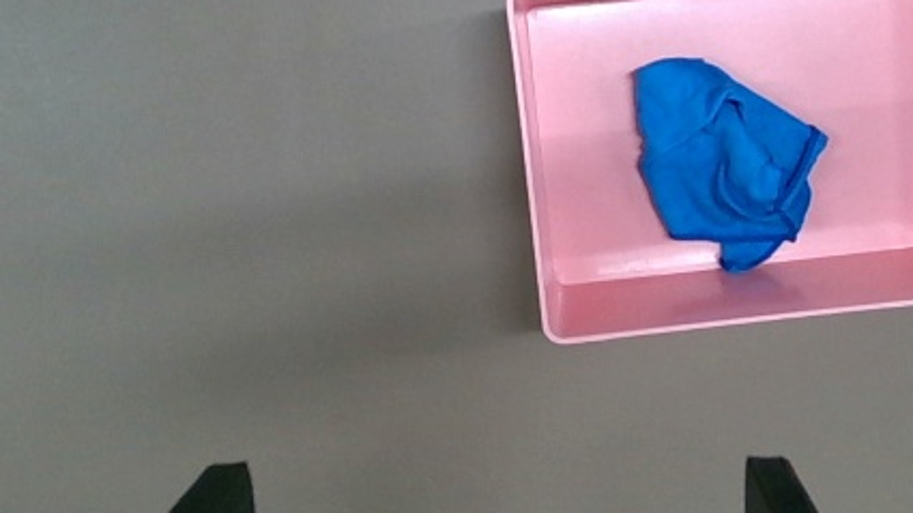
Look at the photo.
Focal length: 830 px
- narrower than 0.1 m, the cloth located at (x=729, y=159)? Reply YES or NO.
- NO
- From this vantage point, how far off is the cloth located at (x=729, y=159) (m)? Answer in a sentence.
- From the look of it, the cloth located at (x=729, y=159) is 0.618 m from the camera.
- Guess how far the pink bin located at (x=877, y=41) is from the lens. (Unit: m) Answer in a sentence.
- The z-distance from the camera to the pink bin located at (x=877, y=41) is 0.624 m.
